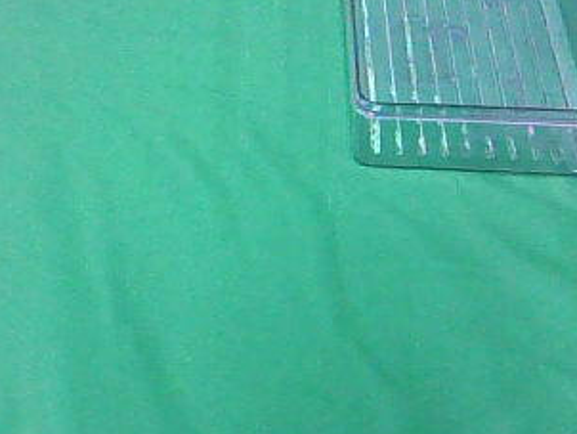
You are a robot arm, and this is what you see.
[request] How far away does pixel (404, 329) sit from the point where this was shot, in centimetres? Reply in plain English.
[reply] Along the camera's viewing axis, pixel (404, 329) is 41.4 centimetres out.
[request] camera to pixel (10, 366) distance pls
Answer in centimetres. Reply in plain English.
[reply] Pixel (10, 366) is at a depth of 38.8 centimetres.
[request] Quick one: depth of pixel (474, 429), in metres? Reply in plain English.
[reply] Measured from the camera, pixel (474, 429) is 0.391 metres away.
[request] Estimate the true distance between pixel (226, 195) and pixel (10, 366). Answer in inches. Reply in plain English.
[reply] The distance separating pixel (226, 195) and pixel (10, 366) is roughly 4.9 inches.
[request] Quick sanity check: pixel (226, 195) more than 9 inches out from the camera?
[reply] Yes
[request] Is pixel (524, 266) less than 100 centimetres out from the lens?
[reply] Yes
